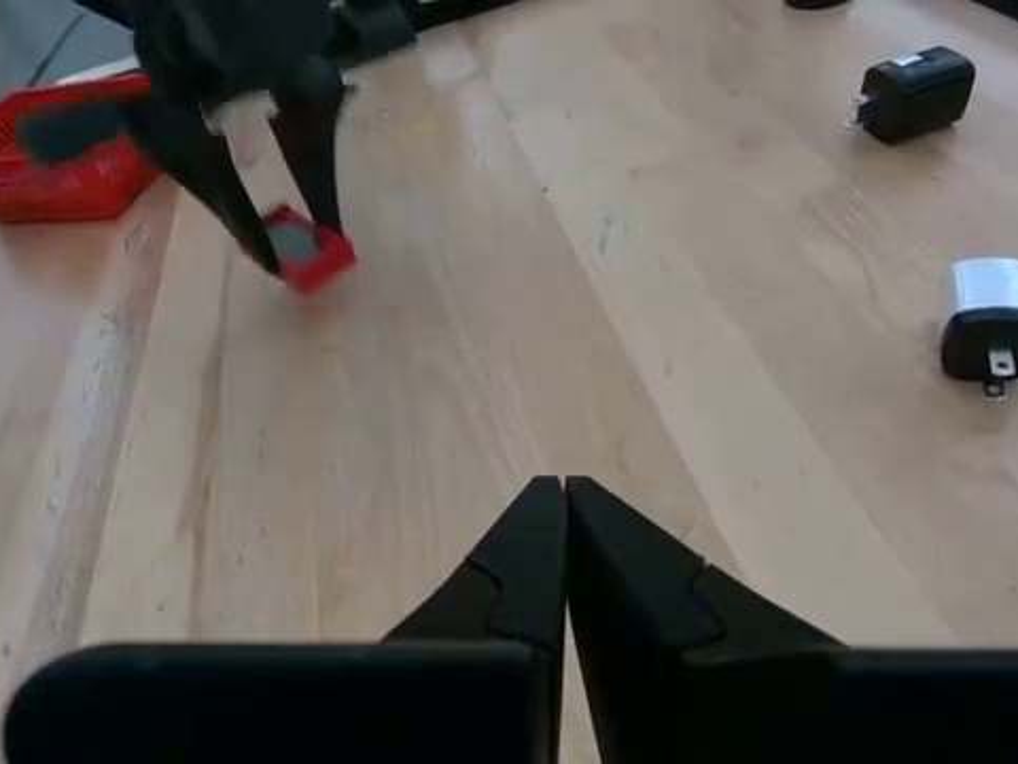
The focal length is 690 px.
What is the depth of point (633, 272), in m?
0.326
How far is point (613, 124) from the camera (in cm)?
42.2
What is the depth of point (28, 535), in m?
0.295
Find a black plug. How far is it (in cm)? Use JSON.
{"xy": [910, 102], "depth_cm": 33.3}
